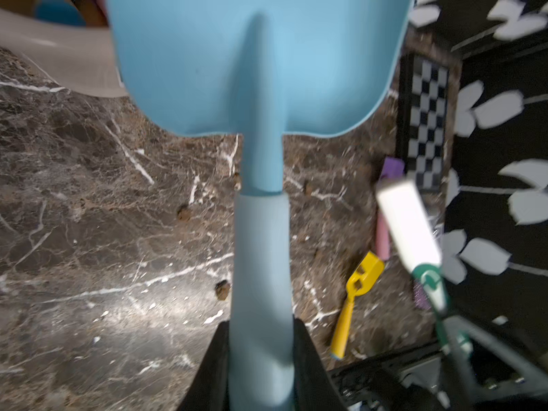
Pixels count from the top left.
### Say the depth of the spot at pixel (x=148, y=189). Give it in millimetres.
292 mm.

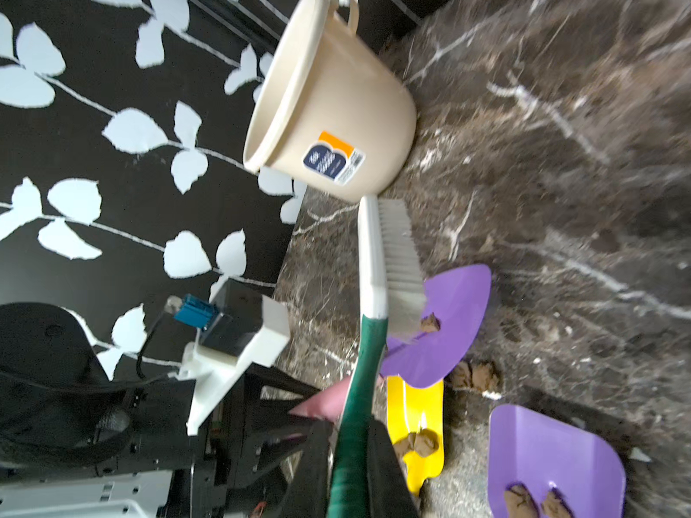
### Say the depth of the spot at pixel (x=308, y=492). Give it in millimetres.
64 mm.

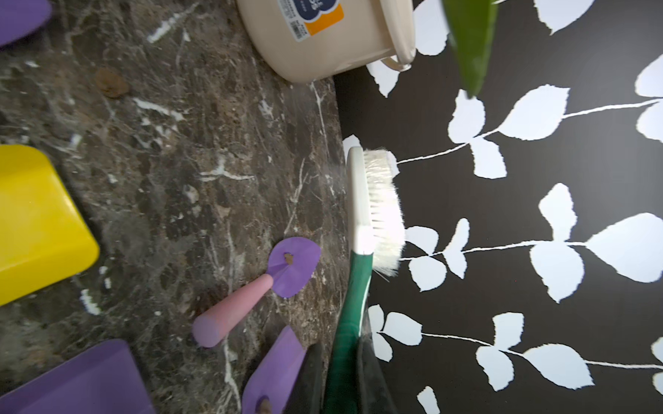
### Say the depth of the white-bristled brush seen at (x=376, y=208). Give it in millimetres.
131 mm.

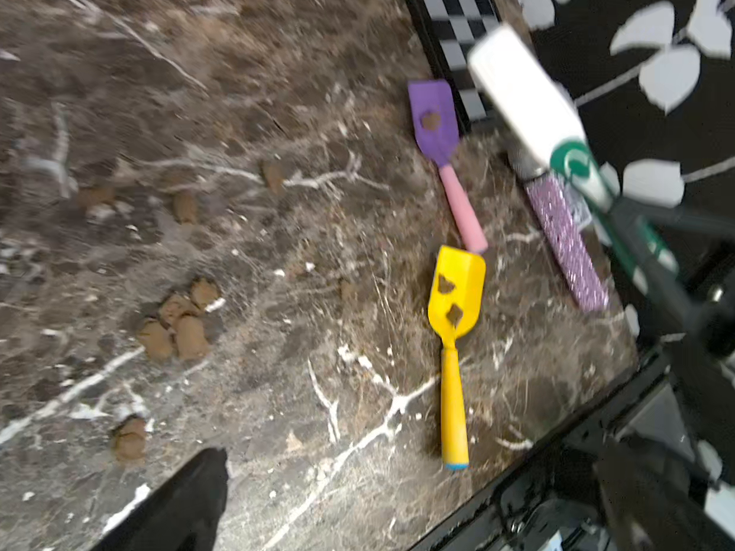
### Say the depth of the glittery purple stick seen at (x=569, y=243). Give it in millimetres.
504 mm.

